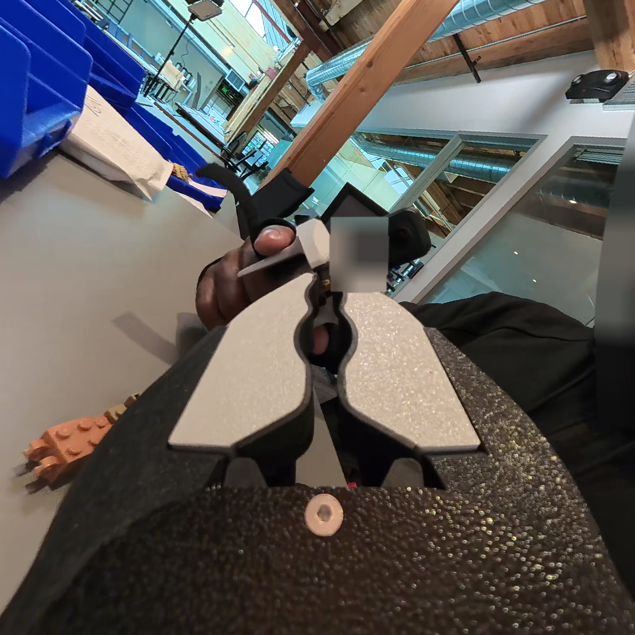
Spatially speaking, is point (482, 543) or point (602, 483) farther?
point (602, 483)

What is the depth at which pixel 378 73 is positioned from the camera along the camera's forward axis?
4.809ft

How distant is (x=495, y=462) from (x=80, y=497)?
76mm

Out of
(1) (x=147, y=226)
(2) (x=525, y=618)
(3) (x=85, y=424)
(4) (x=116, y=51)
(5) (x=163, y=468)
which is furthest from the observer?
(4) (x=116, y=51)

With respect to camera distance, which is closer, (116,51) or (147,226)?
(147,226)

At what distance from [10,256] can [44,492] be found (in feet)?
0.489

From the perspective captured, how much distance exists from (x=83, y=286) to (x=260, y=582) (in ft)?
0.776

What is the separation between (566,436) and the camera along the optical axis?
259 mm

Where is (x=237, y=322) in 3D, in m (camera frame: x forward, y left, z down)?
(0.097, 0.024, 0.001)

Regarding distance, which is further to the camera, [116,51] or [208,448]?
[116,51]

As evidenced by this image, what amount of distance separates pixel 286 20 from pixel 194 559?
6267mm

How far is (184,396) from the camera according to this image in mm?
75

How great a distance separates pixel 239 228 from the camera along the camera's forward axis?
3.499ft

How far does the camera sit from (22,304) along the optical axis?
175 millimetres

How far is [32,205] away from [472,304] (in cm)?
45.2

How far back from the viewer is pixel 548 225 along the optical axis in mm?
2078

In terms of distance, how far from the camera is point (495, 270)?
220.6 centimetres

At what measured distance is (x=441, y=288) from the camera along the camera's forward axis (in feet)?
7.911

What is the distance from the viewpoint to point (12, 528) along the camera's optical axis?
0.110 meters

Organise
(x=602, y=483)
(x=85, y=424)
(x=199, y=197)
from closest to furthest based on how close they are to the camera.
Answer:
1. (x=85, y=424)
2. (x=602, y=483)
3. (x=199, y=197)

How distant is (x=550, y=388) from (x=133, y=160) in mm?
534

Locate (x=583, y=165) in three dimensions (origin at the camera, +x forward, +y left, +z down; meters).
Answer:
(2.042, -1.846, -1.059)

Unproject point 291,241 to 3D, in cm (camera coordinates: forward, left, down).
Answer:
(18.0, 1.5, -4.5)
